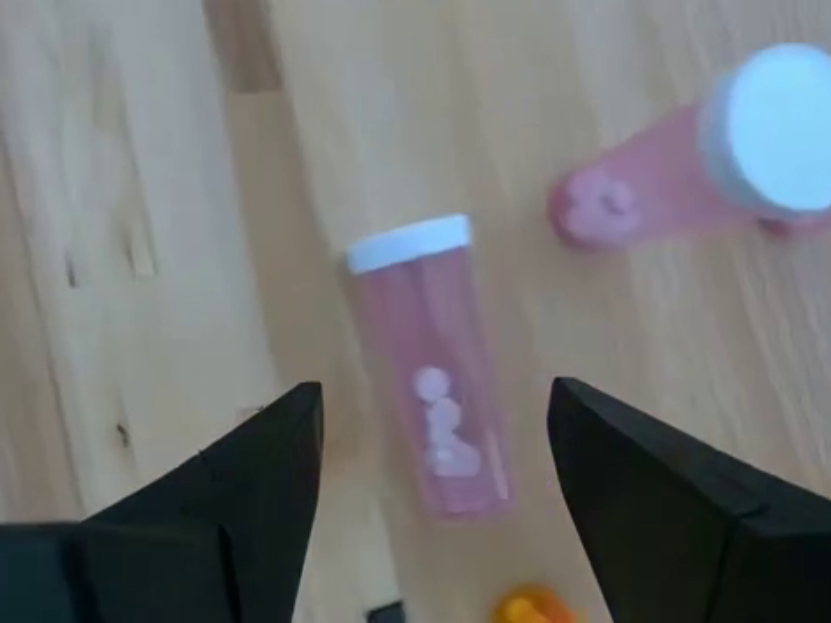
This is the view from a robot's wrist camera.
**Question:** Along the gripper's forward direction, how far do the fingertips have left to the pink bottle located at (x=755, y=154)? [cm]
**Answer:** Approximately 7.1 cm.

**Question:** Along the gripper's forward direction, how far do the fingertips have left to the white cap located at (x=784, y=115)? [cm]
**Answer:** Approximately 7.7 cm.

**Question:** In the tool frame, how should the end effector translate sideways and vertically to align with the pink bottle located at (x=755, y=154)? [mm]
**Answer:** 95 mm to the right / 40 mm up.

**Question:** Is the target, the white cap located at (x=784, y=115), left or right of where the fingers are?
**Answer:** Right.

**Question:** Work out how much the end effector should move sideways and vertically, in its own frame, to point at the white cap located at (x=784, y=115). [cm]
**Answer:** 10.4 cm to the right / 5.0 cm up.

